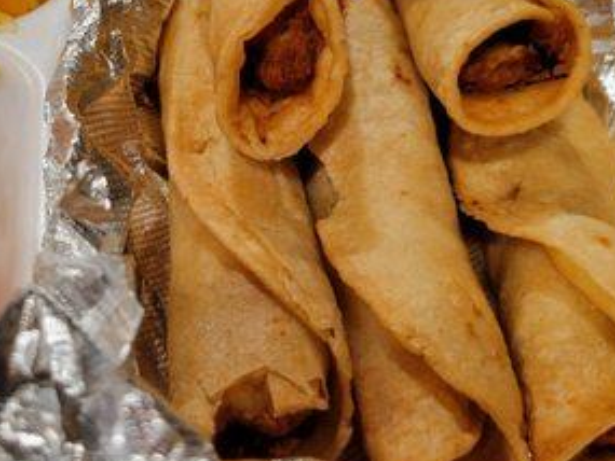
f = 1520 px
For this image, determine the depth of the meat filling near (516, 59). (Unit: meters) About 0.289 m from the camera.
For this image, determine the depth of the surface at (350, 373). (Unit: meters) About 0.273 m from the camera.
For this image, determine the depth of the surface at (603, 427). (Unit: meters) About 0.252 m from the camera.
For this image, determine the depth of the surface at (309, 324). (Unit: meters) About 0.270 m from the camera.
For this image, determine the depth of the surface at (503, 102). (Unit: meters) About 0.290 m from the camera.
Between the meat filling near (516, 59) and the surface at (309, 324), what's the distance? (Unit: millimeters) About 66 mm, straight-line.
